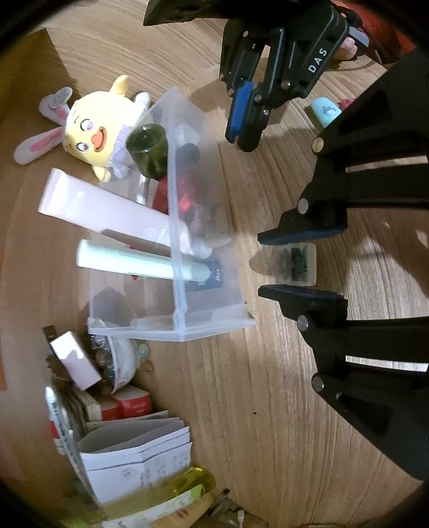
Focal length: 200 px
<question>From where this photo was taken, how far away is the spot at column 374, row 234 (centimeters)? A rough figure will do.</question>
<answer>10</answer>
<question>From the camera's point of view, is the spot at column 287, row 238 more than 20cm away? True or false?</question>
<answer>False.</answer>
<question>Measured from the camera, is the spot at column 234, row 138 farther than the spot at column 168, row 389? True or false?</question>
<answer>False.</answer>
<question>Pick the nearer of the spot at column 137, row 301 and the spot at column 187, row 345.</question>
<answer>spot at column 187, row 345</answer>
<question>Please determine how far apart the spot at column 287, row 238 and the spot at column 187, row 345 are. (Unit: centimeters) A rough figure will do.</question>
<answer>15</answer>
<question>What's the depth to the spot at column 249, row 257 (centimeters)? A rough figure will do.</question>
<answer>17</answer>
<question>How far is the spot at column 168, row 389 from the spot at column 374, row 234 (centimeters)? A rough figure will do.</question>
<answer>26</answer>
